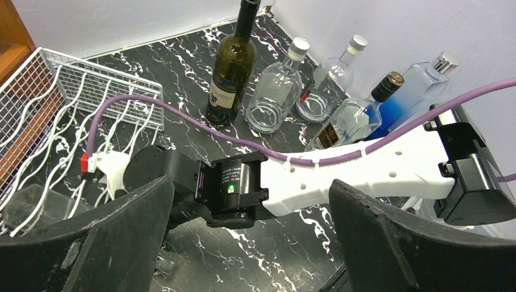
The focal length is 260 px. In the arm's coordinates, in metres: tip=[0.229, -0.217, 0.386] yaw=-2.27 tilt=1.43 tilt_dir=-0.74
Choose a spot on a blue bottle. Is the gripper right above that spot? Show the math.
Blue bottle: at (427, 80)
Where the gripper would land: (190, 266)
Error right in the image ≈ 0.337 m
Error up in the image ≈ 0.269 m
Image right, in the arm's axes = (cos(yaw), sin(yaw)) = (cos(-2.27), sin(-2.27)) = (-0.644, -0.765)
Image up, in the arm's axes = (-sin(yaw), cos(yaw)) = (0.765, -0.644)
Move = error right × image right + error up × image up = 0.337 × (-0.644, -0.765) + 0.269 × (0.765, -0.644) = (-0.011, -0.431) m
New position = tip + move = (0.229, -0.217) + (-0.011, -0.431) = (0.218, -0.648) m
Distance to move = √((-0.011)² + (-0.431)²) = 0.431 m
Lined up (within 0.02 m)? 0.431 ≥ 0.02, so no
